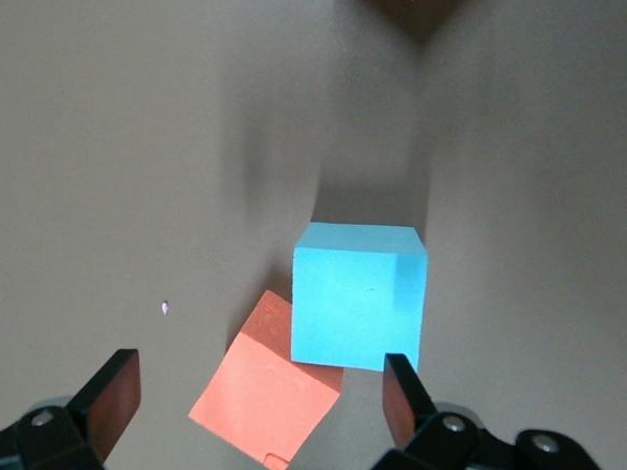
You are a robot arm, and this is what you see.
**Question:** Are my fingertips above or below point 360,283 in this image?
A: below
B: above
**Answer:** A: below

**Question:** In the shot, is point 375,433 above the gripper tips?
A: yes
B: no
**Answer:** B: no

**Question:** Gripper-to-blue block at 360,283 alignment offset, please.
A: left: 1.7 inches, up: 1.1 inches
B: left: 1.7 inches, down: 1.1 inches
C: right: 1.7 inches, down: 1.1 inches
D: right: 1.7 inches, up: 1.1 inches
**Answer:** D: right: 1.7 inches, up: 1.1 inches

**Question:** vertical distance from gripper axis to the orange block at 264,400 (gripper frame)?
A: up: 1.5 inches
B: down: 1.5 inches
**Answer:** B: down: 1.5 inches

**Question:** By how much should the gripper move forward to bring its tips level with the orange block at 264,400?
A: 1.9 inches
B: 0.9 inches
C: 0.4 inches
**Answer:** A: 1.9 inches

